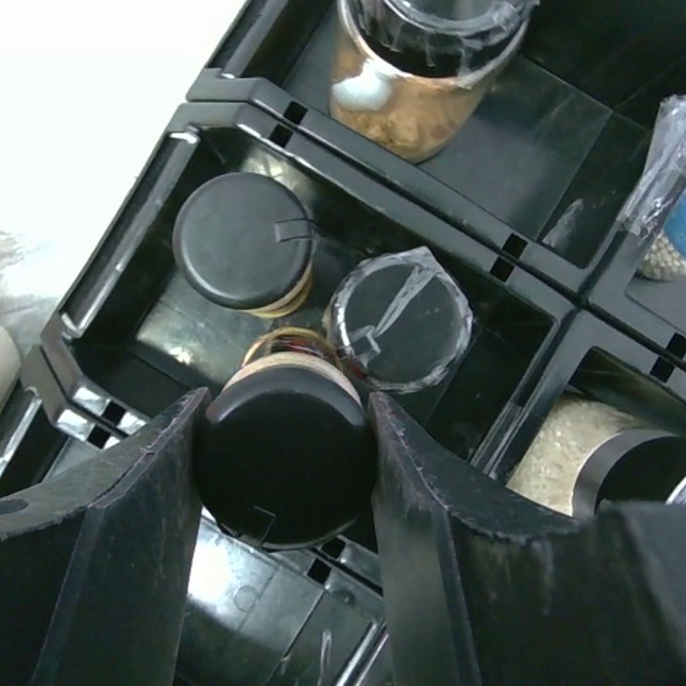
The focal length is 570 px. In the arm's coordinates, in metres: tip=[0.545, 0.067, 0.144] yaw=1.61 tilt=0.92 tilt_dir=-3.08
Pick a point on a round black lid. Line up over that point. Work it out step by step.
Round black lid: pixel (243, 233)
Where the gripper would land: (287, 406)
Gap right in the image ≈ -0.015 m
Gap up in the image ≈ 0.050 m
Image right, in the arm's axes = (cos(yaw), sin(yaw)) = (cos(1.61), sin(1.61)) = (-0.039, 0.999)
Image up, in the arm's axes = (-sin(yaw), cos(yaw)) = (-0.999, -0.039)
Move = gap right × image right + gap up × image up = -0.015 × (-0.039, 0.999) + 0.050 × (-0.999, -0.039) = (-0.049, -0.017) m
Target = tip + move = (0.545, 0.067) + (-0.049, -0.017) = (0.496, 0.050) m
Distance to move = √((-0.049)² + (-0.017)²) = 0.052 m
Lined up before the move (within 0.02 m)? 0.052 ≥ 0.02, so no
